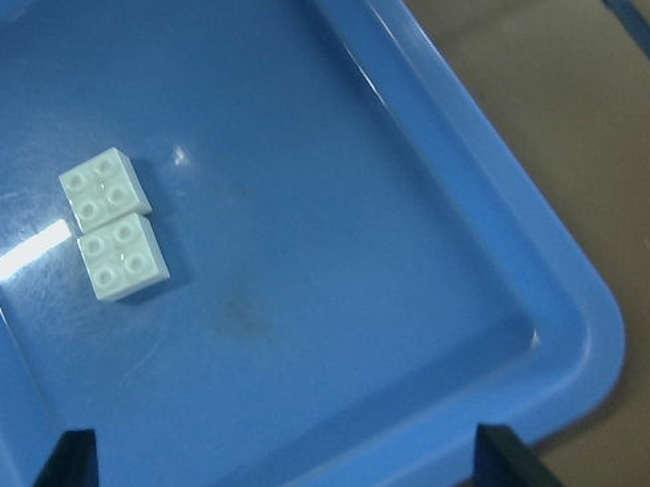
To grasp the block at 120,252, the jaws have to slide left.
From the hand's current position, the blue tray at 380,292 is to the right.
To point right at the blue tray at 380,292, the image-frame shift for the gripper is up.
To be level with the blue tray at 380,292, the gripper must still advance 125 millimeters.
Ignoring sideways offset, the block at 120,252 is ahead of the fingertips along the tool axis by 132 millimeters.
